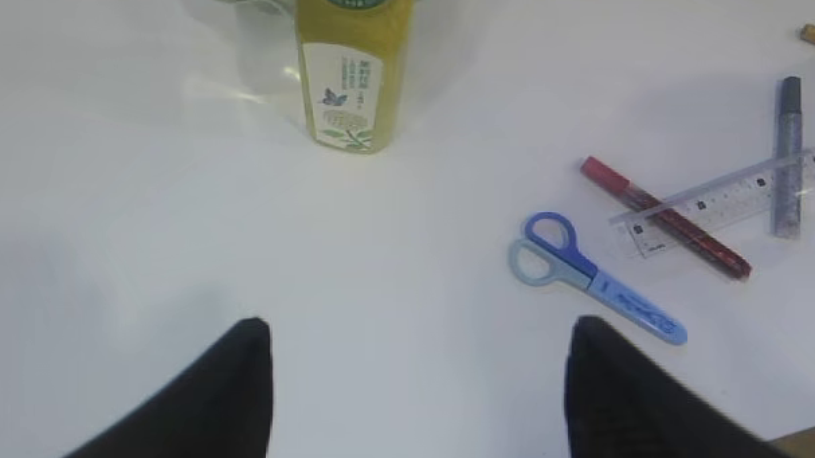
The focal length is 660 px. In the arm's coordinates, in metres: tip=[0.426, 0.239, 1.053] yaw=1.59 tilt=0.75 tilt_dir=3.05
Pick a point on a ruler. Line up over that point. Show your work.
Ruler: at (737, 196)
Going straight down, the gripper lands at: (364, 424)
Offset right in the picture: about 0.253 m
Offset up in the picture: about 0.152 m
Picture right, in the arm's axes = (cos(yaw), sin(yaw)) = (cos(1.59), sin(1.59)) = (-0.019, 1.000)
Picture up, in the arm's axes = (-sin(yaw), cos(yaw)) = (-1.000, -0.019)
Move = offset right * picture right + offset up * picture up = 0.253 * (-0.019, 1.000) + 0.152 * (-1.000, -0.019) = (-0.157, 0.250) m
Target = tip + move = (0.426, 0.239) + (-0.157, 0.250) = (0.269, 0.489) m
Distance to move = sqrt((-0.157)^2 + 0.250^2) = 0.295 m
Lined up to begin with (within 0.02 m)? 0.295 >= 0.02, so no
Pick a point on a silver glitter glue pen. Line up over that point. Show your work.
Silver glitter glue pen: at (788, 176)
Going straight down, the gripper lands at: (364, 424)
Offset right in the picture: about 0.291 m
Offset up in the picture: about 0.167 m
Picture right, in the arm's axes = (cos(yaw), sin(yaw)) = (cos(1.59), sin(1.59)) = (-0.019, 1.000)
Picture up, in the arm's axes = (-sin(yaw), cos(yaw)) = (-1.000, -0.019)
Move = offset right * picture right + offset up * picture up = 0.291 * (-0.019, 1.000) + 0.167 * (-1.000, -0.019) = (-0.173, 0.288) m
Target = tip + move = (0.426, 0.239) + (-0.173, 0.288) = (0.253, 0.527) m
Distance to move = sqrt((-0.173)^2 + 0.288^2) = 0.336 m
Lined up to begin with (within 0.02 m)? 0.336 >= 0.02, so no
